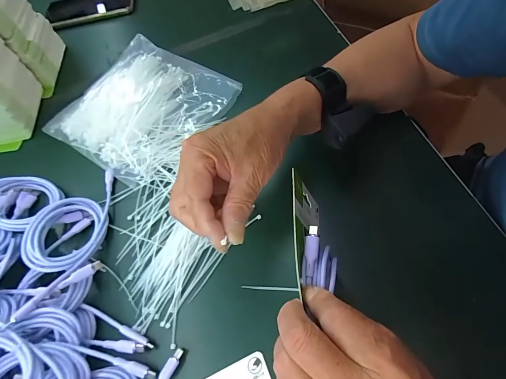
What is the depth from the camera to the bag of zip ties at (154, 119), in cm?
44.2
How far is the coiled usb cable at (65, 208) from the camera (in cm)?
35.5
